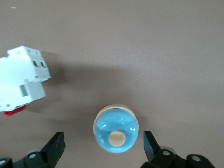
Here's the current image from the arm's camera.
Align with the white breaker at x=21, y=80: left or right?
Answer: left
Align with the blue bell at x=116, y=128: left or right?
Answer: right
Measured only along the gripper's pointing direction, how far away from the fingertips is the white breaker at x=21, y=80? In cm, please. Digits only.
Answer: 0.6
